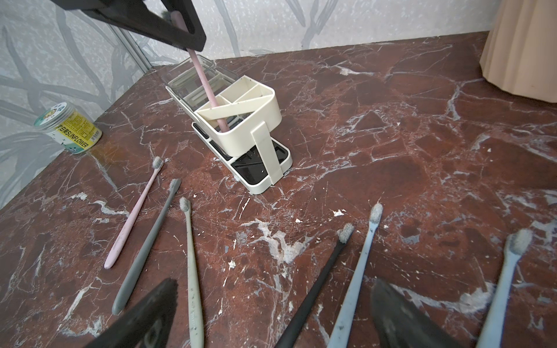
From the hand's current position, the pink toothbrush located at column 157, row 162 is to the left.
Moving straight along its axis, the tool tip reaches the level of the pink toothbrush located at column 157, row 162 after 276 mm.
The sideways and vertical offset from the gripper's axis to the black toothbrush located at column 294, row 328 is 21 mm to the right and 116 mm down.
The along-axis distance from the fingertips to the black toothbrush located at column 294, row 328 works out to 43 mm.
